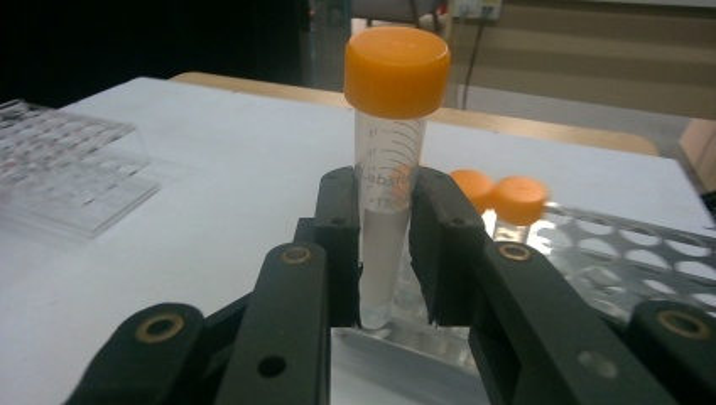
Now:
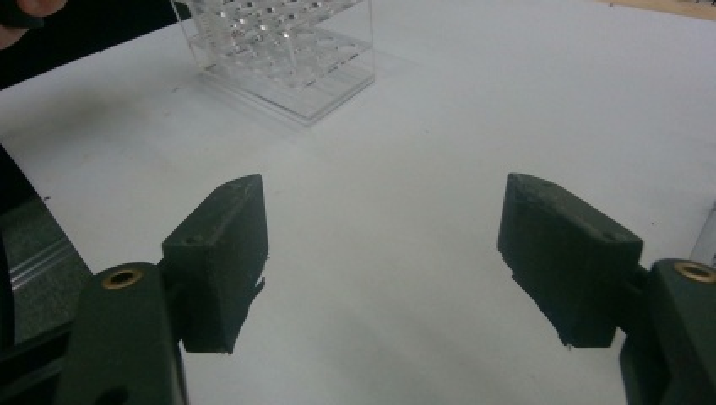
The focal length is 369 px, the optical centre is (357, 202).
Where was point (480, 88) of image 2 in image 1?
[246, 184]
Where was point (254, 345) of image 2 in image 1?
out of view
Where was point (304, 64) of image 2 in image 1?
[84, 186]
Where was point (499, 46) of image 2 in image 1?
[266, 148]
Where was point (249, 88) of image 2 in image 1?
[33, 210]
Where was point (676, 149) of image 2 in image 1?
hidden
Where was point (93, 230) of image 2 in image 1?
out of view
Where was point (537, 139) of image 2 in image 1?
[281, 218]
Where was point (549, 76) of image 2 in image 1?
[298, 168]
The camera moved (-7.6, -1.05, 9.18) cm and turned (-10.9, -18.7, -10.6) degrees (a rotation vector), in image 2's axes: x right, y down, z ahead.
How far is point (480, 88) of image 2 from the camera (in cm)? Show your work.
Same point in image 1: (246, 184)
Lens distortion: small
Without the rotation = (246, 184) rotated by (10.9, 18.7, 10.6) degrees = (379, 105)
Shift in x = 379 - 480 = -101 px
Pixels from centre = 379 - 357 = 22 px
Depth = (focal length * move right - pixels from centre * move ahead) / shift = (369 * (-7.6) - 22 * 9.18) / (-101) = (-2804.4 - 201.96) / (-101) = -3006.36 / (-101) = 29.8 cm
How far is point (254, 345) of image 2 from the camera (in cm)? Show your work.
Same point in image 1: out of view, so can't triangulate
Depth by eye ~ 16.9 cm
